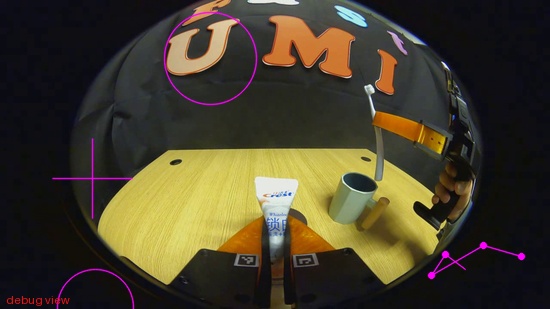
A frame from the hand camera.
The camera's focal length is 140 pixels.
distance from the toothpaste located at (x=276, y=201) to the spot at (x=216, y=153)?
It comes to 44.4 cm.
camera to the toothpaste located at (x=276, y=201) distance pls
Somewhere near 12.0 cm.
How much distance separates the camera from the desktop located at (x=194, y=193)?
Looks like 27.8 cm.
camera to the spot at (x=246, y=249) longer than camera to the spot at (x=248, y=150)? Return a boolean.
False
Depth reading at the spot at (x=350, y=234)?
Maybe 19.0 cm.
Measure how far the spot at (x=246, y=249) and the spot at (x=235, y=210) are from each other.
Looks like 19.3 cm.
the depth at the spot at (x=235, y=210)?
That's 25.0 cm.
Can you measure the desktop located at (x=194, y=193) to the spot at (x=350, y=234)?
Around 35.2 cm.
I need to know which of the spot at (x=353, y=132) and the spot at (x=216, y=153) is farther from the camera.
Farther: the spot at (x=353, y=132)
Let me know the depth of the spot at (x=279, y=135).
Close to 56.3 cm.
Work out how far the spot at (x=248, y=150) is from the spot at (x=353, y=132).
50.3 cm
